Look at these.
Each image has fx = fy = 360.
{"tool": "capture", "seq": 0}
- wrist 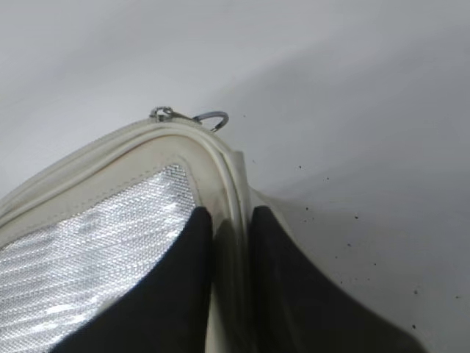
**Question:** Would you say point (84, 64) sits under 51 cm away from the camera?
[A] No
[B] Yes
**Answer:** B

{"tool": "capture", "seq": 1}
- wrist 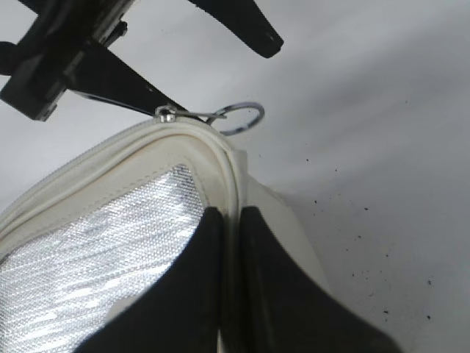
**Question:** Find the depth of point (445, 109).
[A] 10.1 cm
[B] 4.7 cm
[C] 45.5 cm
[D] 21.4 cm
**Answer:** D

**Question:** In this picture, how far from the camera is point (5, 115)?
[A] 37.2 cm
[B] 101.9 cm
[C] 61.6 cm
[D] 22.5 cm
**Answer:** A

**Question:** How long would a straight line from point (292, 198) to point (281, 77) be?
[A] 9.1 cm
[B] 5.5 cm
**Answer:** A

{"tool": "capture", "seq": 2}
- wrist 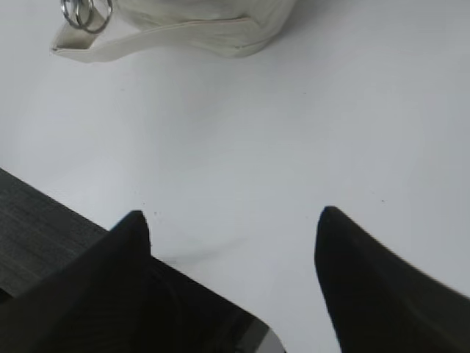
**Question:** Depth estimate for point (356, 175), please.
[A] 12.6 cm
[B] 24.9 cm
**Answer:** B

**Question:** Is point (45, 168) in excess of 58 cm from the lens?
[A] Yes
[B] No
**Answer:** B

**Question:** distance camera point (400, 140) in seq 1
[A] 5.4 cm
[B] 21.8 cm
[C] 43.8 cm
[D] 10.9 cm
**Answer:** B

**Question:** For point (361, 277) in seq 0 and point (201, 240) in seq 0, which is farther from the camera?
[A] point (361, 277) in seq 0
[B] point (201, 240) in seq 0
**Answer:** A

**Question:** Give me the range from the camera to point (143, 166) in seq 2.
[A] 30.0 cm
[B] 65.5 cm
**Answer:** A

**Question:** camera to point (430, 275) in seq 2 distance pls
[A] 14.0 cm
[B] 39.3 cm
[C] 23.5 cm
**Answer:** C

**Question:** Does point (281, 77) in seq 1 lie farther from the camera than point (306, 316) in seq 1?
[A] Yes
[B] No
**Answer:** A

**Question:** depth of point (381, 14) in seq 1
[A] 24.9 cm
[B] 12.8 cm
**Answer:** A

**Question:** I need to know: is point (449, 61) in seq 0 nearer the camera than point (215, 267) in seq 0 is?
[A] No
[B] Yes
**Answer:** A

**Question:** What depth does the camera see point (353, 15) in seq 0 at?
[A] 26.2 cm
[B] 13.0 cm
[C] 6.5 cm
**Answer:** A

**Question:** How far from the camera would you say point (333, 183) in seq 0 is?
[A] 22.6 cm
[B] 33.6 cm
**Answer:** A

